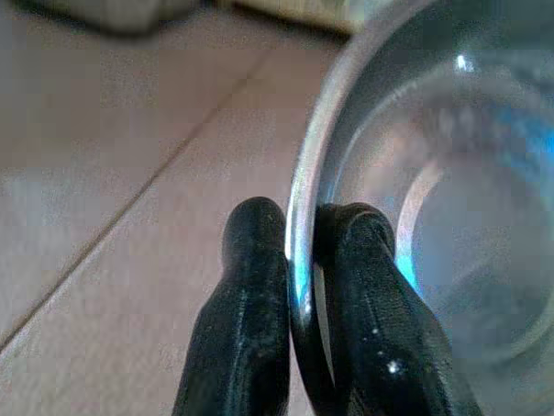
Looking at the point at (x=143, y=304) and the point at (x=327, y=125), what sits nearer the lens is the point at (x=327, y=125).
The depth of the point at (x=138, y=273) is 14 cm.
Along the camera's viewing axis, the point at (x=83, y=310) is 13 cm out.
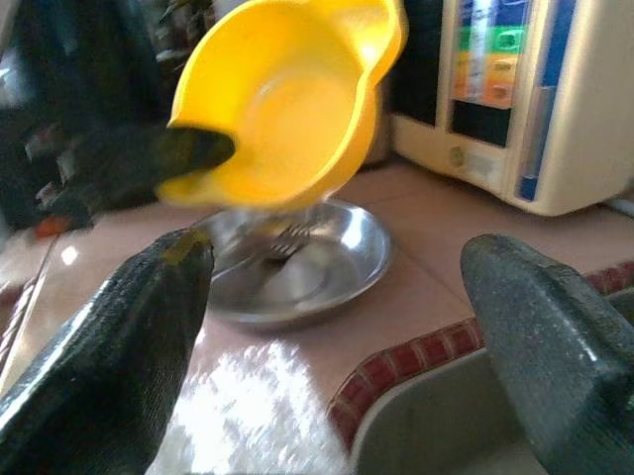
Looking at the fork at (x=283, y=243) and the point at (x=316, y=52), what sits nearer the lens is the point at (x=316, y=52).
The depth of the point at (x=248, y=81) is 23 cm.
Along the camera's viewing axis, the point at (x=61, y=43) is 37 cm out.
